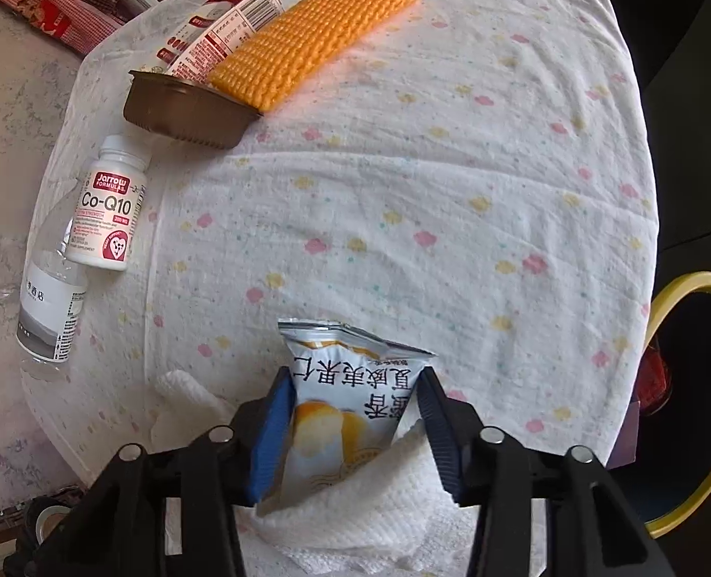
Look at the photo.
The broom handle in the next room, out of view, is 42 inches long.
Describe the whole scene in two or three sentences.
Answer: A black gripper is positioned around a small shiny packet, with a crumpled white cloth or towel beside it. A white Co-Q10 bottle and a clear bottle lie at the left, while a brown tray, a red and white package and an orange textured object sit near the top. A round container with a yellow rim is at the right edge.
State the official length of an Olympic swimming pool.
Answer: An Olympic swimming pool is 50 metres long.
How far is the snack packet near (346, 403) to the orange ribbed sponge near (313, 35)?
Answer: Approximately 18.0 cm.
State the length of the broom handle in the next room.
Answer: 42 inches
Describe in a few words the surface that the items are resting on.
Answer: A white cloth with pink and yellow spots
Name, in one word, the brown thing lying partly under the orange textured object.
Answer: Tray
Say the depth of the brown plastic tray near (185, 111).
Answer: Approximately 11.0 cm.
